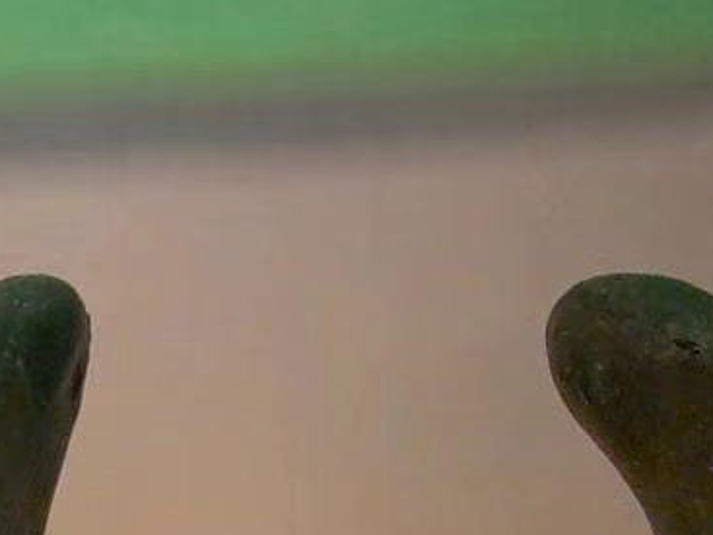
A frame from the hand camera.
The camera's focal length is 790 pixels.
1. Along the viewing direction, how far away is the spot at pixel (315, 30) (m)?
Roughly 0.359 m from the viewpoint.
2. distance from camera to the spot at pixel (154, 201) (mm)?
It's roughly 420 mm from the lens.
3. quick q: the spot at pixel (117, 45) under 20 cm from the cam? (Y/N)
N
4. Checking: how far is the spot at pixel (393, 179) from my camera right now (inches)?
That's 16.3 in.
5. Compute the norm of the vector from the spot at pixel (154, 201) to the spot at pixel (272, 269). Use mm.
They're about 78 mm apart.
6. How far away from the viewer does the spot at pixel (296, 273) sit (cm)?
Roughly 45.0 cm from the viewpoint.
